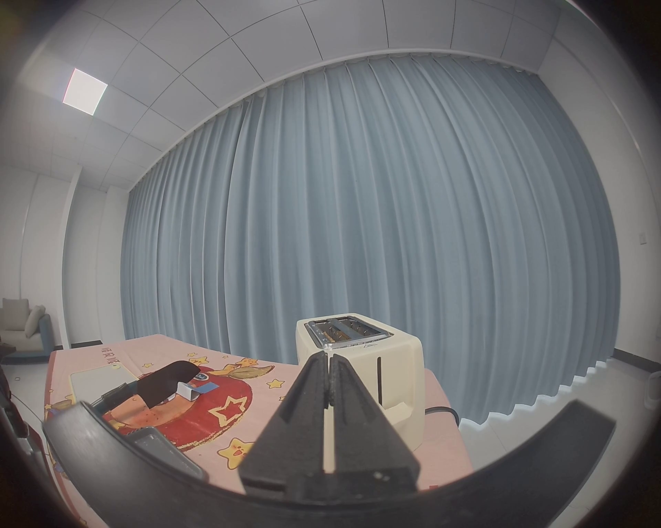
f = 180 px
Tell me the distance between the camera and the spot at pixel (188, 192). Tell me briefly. The depth is 1389 mm.
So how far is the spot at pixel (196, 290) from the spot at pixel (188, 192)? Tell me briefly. The distance is about 969 mm.
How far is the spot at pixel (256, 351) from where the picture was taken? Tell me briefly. Estimated at 1034 mm.
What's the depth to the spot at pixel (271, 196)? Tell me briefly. It's roughly 1090 mm from the lens.
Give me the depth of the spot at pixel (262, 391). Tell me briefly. About 326 mm from the camera.
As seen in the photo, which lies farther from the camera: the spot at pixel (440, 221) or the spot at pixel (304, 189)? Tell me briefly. The spot at pixel (304, 189) lies farther out.
